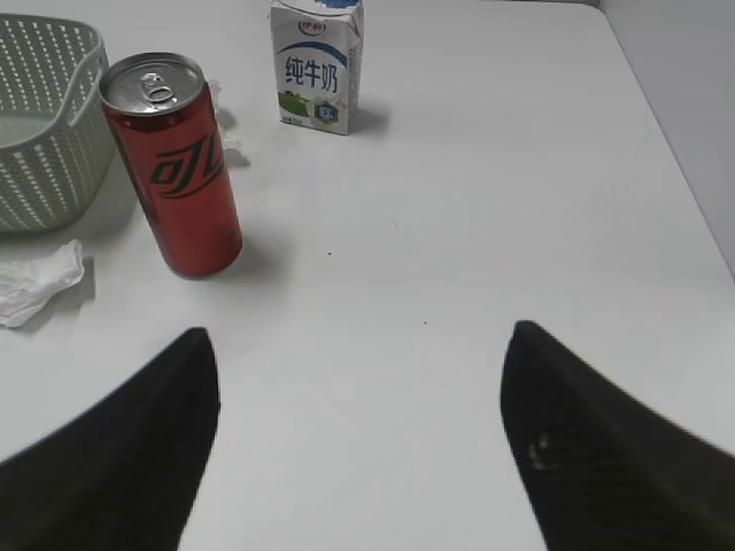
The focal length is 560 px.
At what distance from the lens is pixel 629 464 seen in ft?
0.237

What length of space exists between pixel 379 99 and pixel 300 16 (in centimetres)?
12.2

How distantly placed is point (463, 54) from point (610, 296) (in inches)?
11.84

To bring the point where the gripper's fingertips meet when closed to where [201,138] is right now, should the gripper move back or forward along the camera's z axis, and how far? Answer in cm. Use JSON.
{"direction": "forward", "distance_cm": 18.8}

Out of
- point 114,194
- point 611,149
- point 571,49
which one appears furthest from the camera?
point 571,49

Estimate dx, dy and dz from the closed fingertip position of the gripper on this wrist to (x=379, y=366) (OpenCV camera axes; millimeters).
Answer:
(7, 45, 233)

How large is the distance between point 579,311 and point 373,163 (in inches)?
7.84

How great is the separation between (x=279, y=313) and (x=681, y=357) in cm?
26.2

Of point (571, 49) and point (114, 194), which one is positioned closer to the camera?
point (114, 194)

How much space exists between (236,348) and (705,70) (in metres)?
0.418

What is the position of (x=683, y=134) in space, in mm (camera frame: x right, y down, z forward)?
(264, -101, 478)

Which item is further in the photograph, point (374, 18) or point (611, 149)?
point (374, 18)

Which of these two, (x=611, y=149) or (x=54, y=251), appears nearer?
(x=54, y=251)

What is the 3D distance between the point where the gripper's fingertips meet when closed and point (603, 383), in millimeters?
48

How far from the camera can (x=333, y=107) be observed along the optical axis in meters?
0.472

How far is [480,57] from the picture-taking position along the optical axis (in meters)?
0.567

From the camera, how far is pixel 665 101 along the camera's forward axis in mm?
507

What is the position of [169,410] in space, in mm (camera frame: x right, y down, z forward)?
(-32, 25, 92)

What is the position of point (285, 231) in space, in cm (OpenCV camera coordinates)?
(-6.3, -1.7, 42.1)

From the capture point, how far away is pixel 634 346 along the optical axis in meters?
0.369

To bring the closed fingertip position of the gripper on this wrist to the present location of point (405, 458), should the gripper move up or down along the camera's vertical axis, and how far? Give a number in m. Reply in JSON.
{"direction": "down", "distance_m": 0.090}

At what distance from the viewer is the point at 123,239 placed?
41.2cm

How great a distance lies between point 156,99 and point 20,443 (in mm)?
207

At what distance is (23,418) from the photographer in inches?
12.90

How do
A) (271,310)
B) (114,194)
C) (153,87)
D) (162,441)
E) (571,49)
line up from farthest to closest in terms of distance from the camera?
(571,49), (114,194), (271,310), (153,87), (162,441)

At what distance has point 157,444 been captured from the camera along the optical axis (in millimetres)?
88

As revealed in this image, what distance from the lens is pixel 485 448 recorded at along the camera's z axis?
0.324 m
